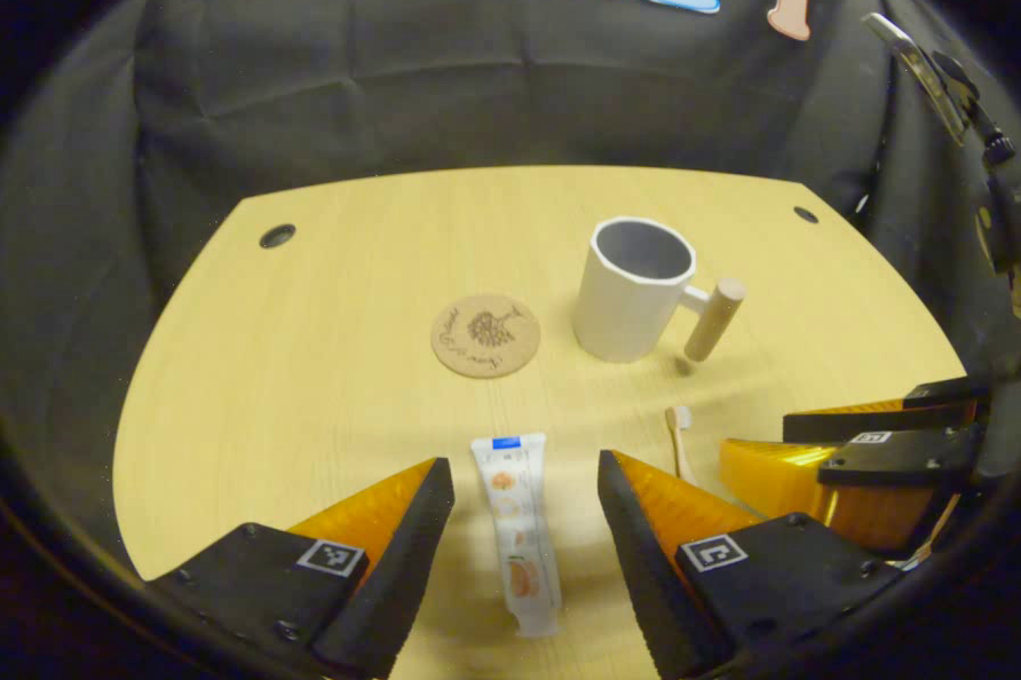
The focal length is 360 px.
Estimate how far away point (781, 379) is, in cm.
25.3
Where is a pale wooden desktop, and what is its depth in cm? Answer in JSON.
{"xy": [294, 390], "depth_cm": 24.8}
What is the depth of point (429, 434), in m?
0.230
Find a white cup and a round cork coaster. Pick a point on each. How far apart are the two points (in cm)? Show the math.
White cup: at (632, 293), depth: about 21.9 cm
Round cork coaster: at (485, 335), depth: about 29.0 cm
Offset in the image plane: about 10.4 cm
Depth offset = 29.0 - 21.9 = 7.1 cm
Distance = sqrt(offset in the image plane^2 + depth offset^2) = sqrt(10.4^2 + 7.1^2) = 12.6 cm
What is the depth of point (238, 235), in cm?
42.2
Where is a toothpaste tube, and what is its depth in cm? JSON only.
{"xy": [517, 534], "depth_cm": 16.9}
